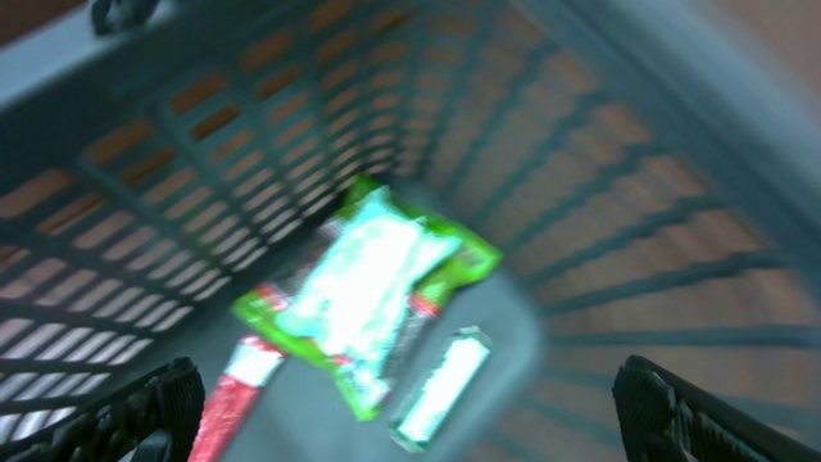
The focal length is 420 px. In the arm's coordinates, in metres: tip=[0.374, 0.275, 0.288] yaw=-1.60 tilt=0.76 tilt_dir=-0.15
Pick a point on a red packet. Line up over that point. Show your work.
Red packet: at (258, 358)
Going straight down, the gripper lands at: (374, 365)
Gap right in the picture ≈ -0.089 m
Gap up in the picture ≈ 0.004 m
Picture right, in the arm's axes = (cos(yaw), sin(yaw)) = (cos(-1.60), sin(-1.60)) = (-0.029, -1.000)
Picture up, in the arm's axes = (-sin(yaw), cos(yaw)) = (1.000, -0.029)
Move = gap right * picture right + gap up * picture up = -0.089 * (-0.029, -1.000) + 0.004 * (1.000, -0.029) = (0.007, 0.089) m
Goal = tip + move = (0.374, 0.275) + (0.007, 0.089) = (0.381, 0.364) m
Distance to move = sqrt(0.007^2 + 0.089^2) = 0.089 m
Lined up before the move (within 0.02 m)? 0.089 >= 0.02, so no
